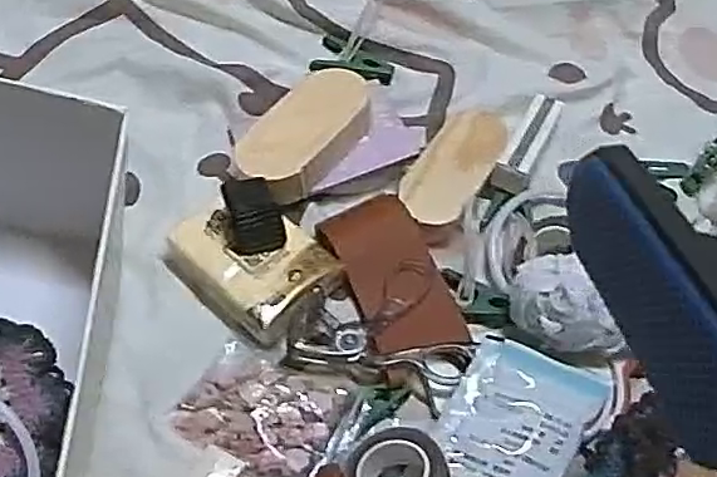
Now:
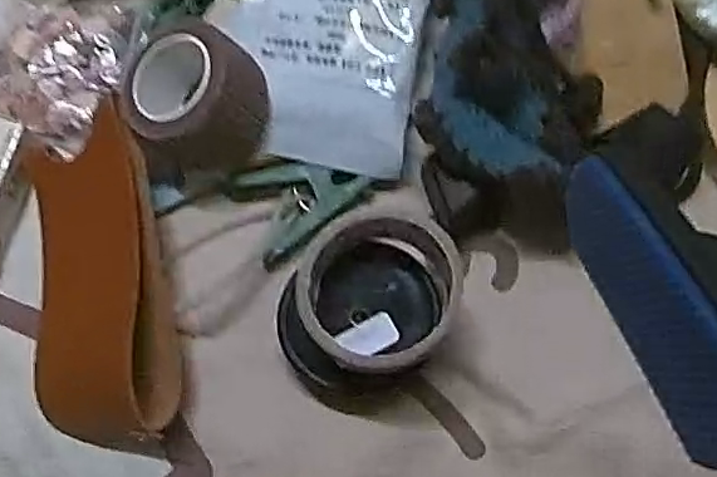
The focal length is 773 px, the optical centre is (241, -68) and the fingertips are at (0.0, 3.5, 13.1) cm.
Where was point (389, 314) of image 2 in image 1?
out of view
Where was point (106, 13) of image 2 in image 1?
[329, 391]
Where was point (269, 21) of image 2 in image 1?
[461, 438]
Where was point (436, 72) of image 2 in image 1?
out of view
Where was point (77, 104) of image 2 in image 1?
[290, 457]
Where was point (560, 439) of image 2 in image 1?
out of view
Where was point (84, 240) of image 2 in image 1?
out of view
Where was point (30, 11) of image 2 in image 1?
[263, 368]
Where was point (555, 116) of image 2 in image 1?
out of view
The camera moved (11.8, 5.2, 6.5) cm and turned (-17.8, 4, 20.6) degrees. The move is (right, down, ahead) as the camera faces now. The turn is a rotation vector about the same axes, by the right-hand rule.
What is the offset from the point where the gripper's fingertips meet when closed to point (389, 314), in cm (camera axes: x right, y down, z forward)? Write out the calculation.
Same point in image 1: out of view, so can't triangulate
Estimated depth ≈ 20.0 cm
Right of the camera ≈ 4.3 cm
Down from the camera ≈ 11.0 cm
Offset = (right, down, depth) − fingertips = (4.3, 11.0, 20.0) − (0.0, 3.5, 13.1) = (4.3, 7.5, 6.9) cm
Is that point where the fingertips would close? no
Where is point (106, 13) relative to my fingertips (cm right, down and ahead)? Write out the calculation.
Same point in image 1: (329, 391)
Lens distortion: too large to triangulate
Estimated depth ≈ 27.9 cm
Right of the camera = (x − centre x) × depth ÷ focal length = (106 − 241) × 27.9 ÷ 773 = -4.9 cm
Down from the camera = (y − centre y) × depth ÷ focal length = (13 − (-68)) × 27.9 ÷ 773 = 2.9 cm
Offset = (right, down, depth) − fingertips = (-4.9, 2.9, 27.9) − (0.0, 3.5, 13.1) = (-4.9, -0.6, 14.8) cm
Is that point where the fingertips would close? no
